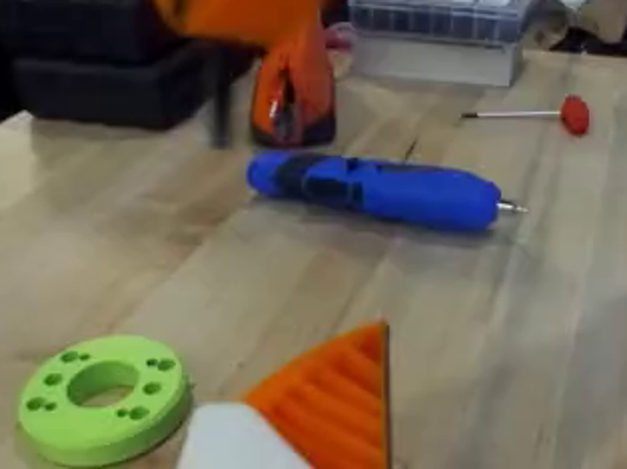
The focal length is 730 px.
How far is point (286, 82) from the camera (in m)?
0.639
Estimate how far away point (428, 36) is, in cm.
80.0
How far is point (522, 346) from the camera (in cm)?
45.2
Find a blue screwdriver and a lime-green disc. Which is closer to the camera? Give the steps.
Blue screwdriver: pixel (440, 198), depth ≈ 53.6 cm
Lime-green disc: pixel (84, 434), depth ≈ 36.8 cm
Depths: 36.8 < 53.6
Answer: lime-green disc
